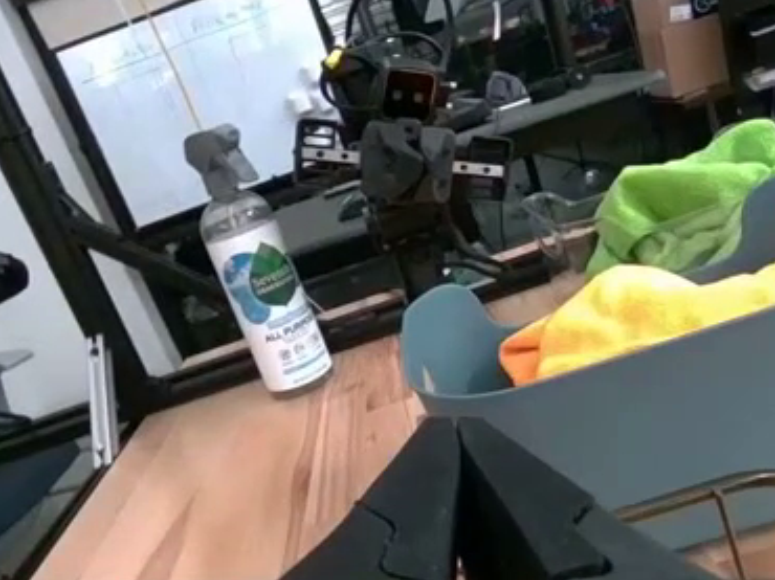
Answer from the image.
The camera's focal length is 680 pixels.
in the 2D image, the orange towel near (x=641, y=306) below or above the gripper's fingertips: above
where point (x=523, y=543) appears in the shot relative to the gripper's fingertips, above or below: below
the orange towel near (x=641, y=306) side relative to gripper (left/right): right
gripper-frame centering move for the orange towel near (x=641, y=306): 11.5 cm right / 5.6 cm down
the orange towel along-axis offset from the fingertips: 23.7 cm
